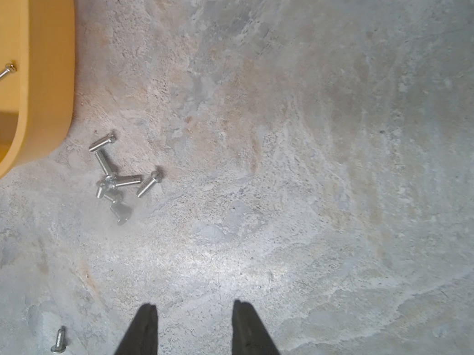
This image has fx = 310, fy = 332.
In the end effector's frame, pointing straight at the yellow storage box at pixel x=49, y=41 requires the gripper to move up.
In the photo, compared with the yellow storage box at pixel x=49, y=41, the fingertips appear lower.
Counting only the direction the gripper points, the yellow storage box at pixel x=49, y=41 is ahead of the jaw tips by 0.138 m.
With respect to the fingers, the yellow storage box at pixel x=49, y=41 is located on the left.
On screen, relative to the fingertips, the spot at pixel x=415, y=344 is lower.
